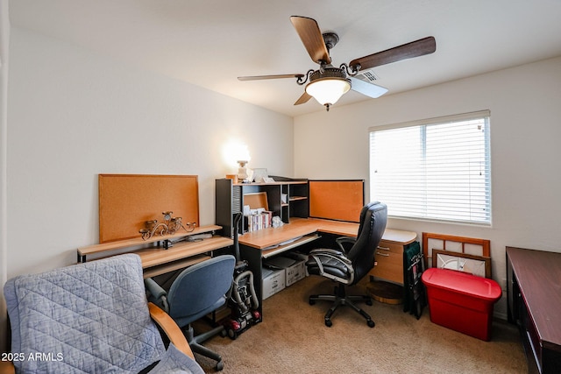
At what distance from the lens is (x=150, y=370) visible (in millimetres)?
1345

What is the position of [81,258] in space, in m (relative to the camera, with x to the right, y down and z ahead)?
(-1.52, 0.55, 1.78)

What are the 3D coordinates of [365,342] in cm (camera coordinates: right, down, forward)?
(73, 134, 202)

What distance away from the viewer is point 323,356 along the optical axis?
185 centimetres

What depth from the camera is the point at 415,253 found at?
255 centimetres

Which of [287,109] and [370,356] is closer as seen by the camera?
[370,356]

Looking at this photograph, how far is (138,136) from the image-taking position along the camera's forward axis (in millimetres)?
2172

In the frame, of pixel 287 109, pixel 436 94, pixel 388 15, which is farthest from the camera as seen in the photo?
pixel 287 109

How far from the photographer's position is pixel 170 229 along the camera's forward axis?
7.54 ft

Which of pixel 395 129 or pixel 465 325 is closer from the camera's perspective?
pixel 465 325

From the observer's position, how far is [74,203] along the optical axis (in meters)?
1.82

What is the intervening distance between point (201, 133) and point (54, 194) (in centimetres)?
138

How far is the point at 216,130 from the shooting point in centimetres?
280

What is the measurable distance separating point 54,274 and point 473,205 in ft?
11.6

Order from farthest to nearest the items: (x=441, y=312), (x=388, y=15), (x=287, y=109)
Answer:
(x=287, y=109) > (x=441, y=312) > (x=388, y=15)

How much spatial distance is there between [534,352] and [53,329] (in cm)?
260

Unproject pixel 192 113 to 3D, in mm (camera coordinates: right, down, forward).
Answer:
(-972, -813, 2572)

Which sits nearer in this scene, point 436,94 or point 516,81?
point 516,81

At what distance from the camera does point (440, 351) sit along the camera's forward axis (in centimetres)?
190

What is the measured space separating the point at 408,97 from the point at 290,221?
7.40 ft

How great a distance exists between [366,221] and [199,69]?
209 cm

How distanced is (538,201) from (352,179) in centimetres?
181

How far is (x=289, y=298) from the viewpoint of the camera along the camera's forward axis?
275 cm
